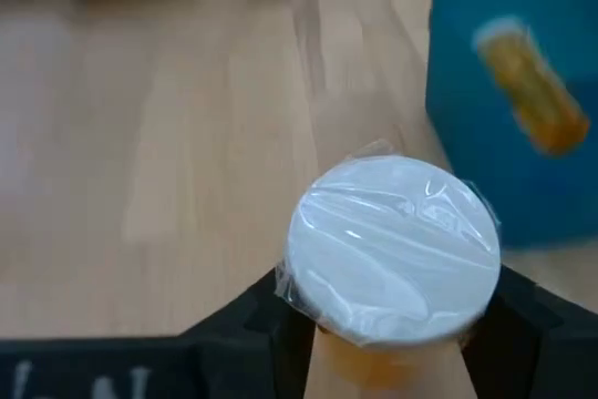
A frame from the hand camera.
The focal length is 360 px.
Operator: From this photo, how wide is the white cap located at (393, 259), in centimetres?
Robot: 4.4 cm
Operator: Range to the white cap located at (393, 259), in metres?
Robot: 0.073 m
